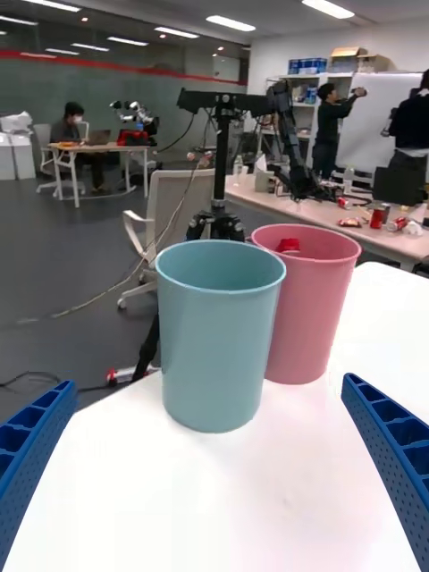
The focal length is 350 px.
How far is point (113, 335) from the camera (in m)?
2.12
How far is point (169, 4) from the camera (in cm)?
580.0
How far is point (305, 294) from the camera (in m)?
0.49
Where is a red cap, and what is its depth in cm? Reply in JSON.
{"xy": [289, 244], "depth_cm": 59.3}
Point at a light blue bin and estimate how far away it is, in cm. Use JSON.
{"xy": [219, 340], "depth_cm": 40.2}
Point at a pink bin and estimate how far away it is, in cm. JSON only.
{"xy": [308, 312], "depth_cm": 50.3}
